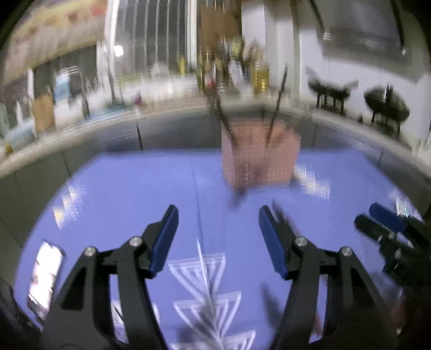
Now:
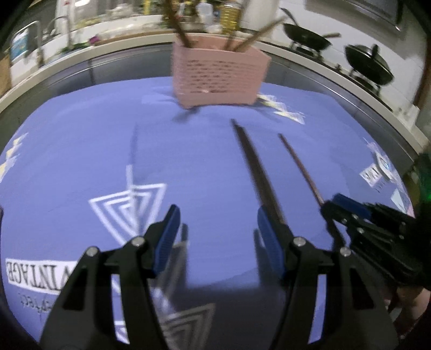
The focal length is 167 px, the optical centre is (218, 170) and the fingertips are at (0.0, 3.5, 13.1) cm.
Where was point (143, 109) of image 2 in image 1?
[199, 191]
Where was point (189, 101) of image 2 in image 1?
[238, 188]
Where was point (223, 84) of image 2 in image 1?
[264, 173]
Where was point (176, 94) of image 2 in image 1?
[226, 180]
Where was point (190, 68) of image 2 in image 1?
[238, 164]
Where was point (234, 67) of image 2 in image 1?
[273, 158]
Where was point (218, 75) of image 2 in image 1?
[260, 167]
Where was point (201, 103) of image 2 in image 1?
[247, 188]
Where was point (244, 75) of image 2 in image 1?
[281, 164]
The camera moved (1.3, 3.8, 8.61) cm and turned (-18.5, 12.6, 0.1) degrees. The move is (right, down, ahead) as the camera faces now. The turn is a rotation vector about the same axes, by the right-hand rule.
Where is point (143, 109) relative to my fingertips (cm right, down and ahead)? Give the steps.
Match in image 1: (199, 191)
Lens distortion: too large to triangulate
Estimated depth ≈ 24.4 cm
Right of the camera ≈ -12.5 cm
Down from the camera ≈ -10.1 cm
Offset = (right, down, depth) - fingertips = (-12.5, -10.1, 24.4) - (0.0, 3.5, 13.1) = (-12.5, -13.6, 11.3) cm
Between the fingers? no
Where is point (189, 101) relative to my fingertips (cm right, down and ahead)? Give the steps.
Match in image 1: (238, 188)
Lens distortion: too large to triangulate
Estimated depth ≈ 25.5 cm
Right of the camera ≈ -4.7 cm
Down from the camera ≈ -11.2 cm
Offset = (right, down, depth) - fingertips = (-4.7, -11.2, 25.5) - (0.0, 3.5, 13.1) = (-4.7, -14.7, 12.4) cm
Between the fingers? no
